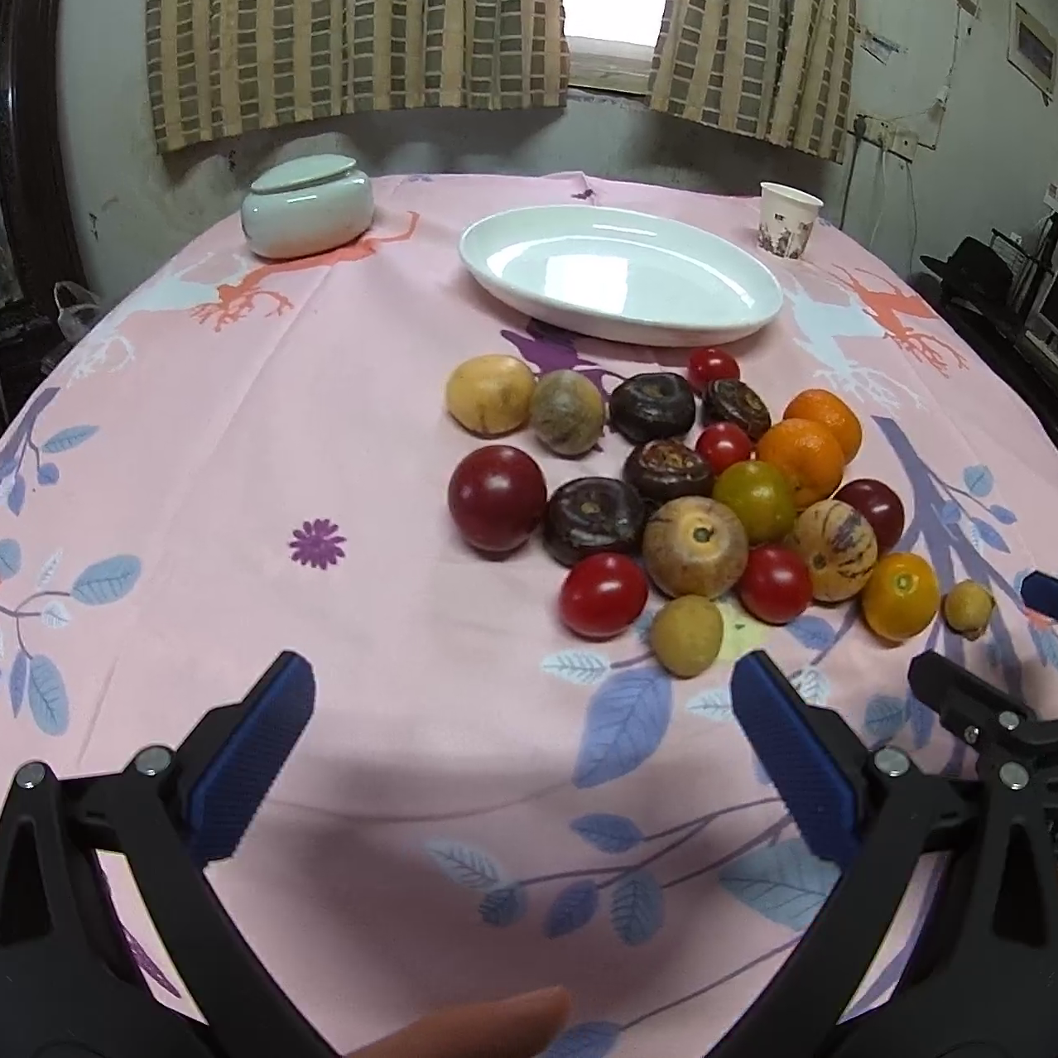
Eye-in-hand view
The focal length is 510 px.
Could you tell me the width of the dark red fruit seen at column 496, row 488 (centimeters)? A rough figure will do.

4 cm

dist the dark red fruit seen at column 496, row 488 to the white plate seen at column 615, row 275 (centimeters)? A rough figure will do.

28 cm

